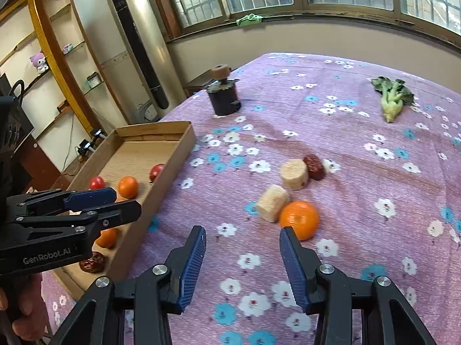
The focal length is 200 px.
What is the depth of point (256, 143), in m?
0.291
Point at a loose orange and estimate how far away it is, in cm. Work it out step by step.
Position in the image: (299, 220)
Edges: (284, 206), (317, 230)
Size in pixels = √((317 - 284)² + (230 - 206)²) = 41 px
Actual size ≈ 3.7 cm
Depth = focal length · actual size / size in pixels = 200 · 3.7 / 41 = 18.0 cm
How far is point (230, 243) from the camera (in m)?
0.197
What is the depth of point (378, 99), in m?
0.308
